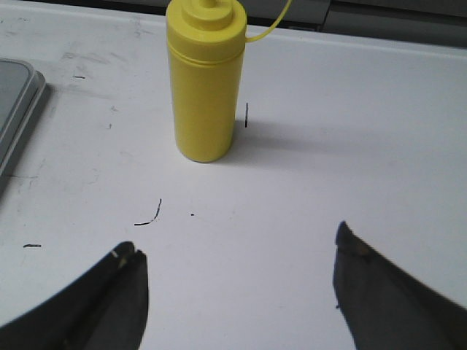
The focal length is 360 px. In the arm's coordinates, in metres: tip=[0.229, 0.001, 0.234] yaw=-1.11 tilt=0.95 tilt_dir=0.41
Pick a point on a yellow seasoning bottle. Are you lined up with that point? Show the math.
Yellow seasoning bottle: at (206, 29)
Spot straight below the gripper: below the image
Error right in the image: about -0.017 m
Error up in the image: about 0.185 m
Image right, in the arm's axes = (cos(yaw), sin(yaw)) = (cos(-1.11), sin(-1.11)) = (0.445, -0.896)
Image up, in the arm's axes = (-sin(yaw), cos(yaw)) = (0.896, 0.445)
Move = error right * image right + error up * image up = -0.017 * (0.445, -0.896) + 0.185 * (0.896, 0.445) = (0.158, 0.098) m
Target = tip + move = (0.229, 0.001) + (0.158, 0.098) = (0.387, 0.099) m
Distance to move = sqrt(0.158^2 + 0.098^2) = 0.186 m
Lined up (within 0.02 m)? 0.186 >= 0.02, so no
